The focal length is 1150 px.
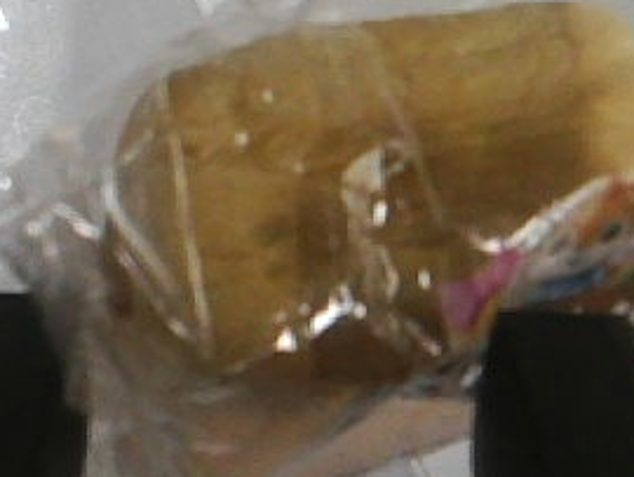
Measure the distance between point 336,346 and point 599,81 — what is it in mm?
42

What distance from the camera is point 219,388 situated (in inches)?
4.18

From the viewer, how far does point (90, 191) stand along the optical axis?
0.370 feet

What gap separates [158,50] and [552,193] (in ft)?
0.734

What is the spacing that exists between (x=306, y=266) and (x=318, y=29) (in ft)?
0.098

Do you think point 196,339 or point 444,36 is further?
point 444,36

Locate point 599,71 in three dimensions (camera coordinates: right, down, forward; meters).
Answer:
(0.030, -0.018, 0.123)

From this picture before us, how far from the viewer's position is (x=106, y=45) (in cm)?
31.7

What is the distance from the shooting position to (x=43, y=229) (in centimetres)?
11.4

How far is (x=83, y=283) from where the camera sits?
110 mm

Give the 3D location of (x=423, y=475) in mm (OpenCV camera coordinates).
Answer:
(28, 62, 314)

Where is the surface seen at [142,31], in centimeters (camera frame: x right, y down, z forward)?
(-5.0, -5.9, 32.3)

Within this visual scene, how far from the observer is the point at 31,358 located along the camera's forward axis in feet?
0.350

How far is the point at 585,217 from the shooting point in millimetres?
116

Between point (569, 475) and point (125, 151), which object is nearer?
point (569, 475)

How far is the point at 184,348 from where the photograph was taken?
105 mm

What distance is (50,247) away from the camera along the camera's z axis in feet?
0.369

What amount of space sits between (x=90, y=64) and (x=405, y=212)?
0.715ft
